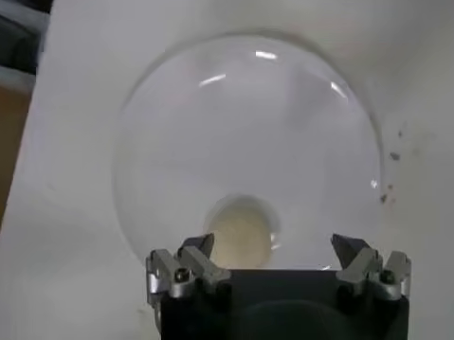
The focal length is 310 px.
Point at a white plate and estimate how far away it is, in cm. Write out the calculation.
Position in the image: (246, 121)
Endpoints: (117, 152), (378, 152)
Apparent size = 378 − 117 = 261 px
True size ≈ 31.4 cm
Distance from the camera = focal length × true size / apparent size = 310 × 31.4 / 261 = 37.3 cm
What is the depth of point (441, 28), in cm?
40.1
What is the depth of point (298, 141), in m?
0.385
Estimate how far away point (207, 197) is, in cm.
37.6
